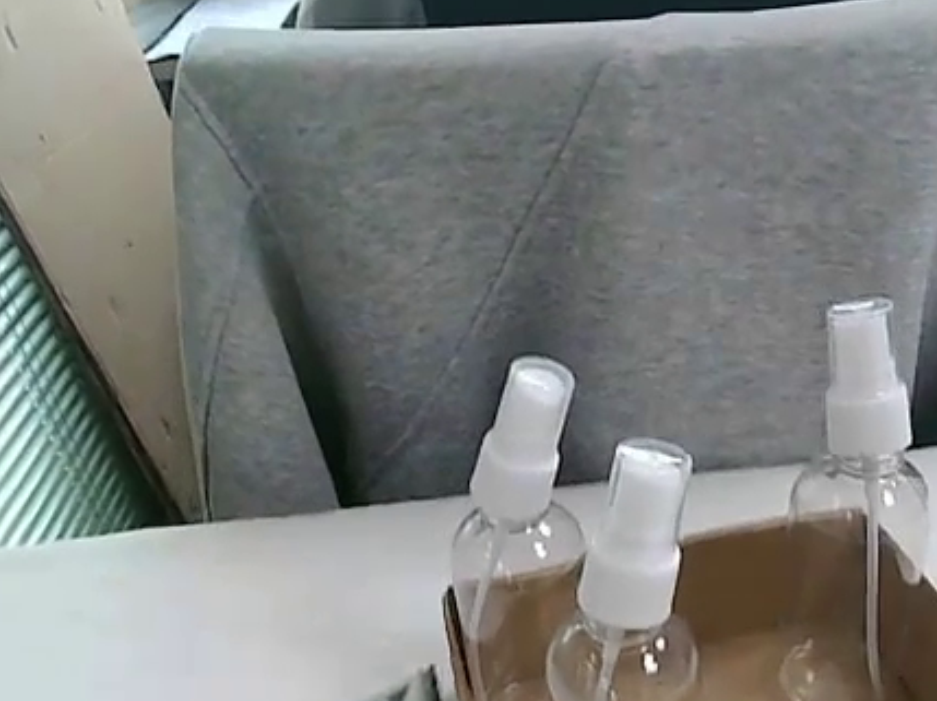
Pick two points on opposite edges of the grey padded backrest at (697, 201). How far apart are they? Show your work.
Real span ≈ 21.0 cm
Endpoints: (683, 16), (718, 466)
Span in pixels = √((718 - 683)² + (466 - 16)²) = 451 px
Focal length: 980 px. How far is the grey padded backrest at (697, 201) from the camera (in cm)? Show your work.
Distance from the camera = focal length × real span / span in pixels = 980 × 21.0 / 451 = 45.6 cm
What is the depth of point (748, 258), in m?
0.44
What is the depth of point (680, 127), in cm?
40.2
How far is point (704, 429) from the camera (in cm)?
49.1
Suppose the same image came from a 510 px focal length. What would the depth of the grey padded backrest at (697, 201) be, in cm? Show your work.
Distance from the camera = focal length × real span / span in pixels = 510 × 21.0 / 451 = 23.7 cm
